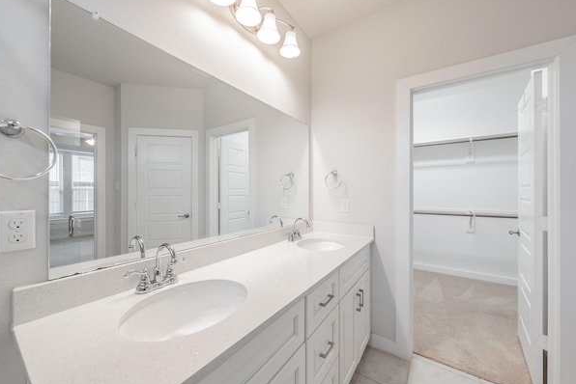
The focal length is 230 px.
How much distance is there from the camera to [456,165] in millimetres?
3202

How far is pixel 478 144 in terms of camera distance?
305cm

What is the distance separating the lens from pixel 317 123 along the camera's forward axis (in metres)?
2.11

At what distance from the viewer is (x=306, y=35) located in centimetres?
209

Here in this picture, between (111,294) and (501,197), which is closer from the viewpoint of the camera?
(111,294)

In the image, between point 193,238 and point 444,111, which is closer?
point 193,238

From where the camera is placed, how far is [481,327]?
2.06 m

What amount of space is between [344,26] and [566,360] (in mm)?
2572

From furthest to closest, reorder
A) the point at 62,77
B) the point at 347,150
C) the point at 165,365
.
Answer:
1. the point at 347,150
2. the point at 62,77
3. the point at 165,365

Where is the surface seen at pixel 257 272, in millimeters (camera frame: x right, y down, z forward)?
(-144, 378, 1093)

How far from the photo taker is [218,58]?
4.09ft

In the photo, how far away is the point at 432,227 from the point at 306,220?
2.34m

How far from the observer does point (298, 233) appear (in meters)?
1.84

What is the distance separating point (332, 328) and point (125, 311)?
903mm

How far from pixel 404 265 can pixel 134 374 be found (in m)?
1.69

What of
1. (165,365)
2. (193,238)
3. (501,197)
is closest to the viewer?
(165,365)

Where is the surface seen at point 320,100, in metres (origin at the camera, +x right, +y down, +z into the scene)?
(0.29, -0.82, 2.10)

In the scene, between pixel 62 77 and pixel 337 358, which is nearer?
pixel 62 77

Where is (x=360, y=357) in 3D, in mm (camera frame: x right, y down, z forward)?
(496, 1132, 1608)

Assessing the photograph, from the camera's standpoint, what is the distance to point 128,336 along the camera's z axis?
2.36 ft

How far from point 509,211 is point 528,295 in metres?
1.76

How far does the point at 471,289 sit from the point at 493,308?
42 cm

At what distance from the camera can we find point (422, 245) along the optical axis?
344 centimetres
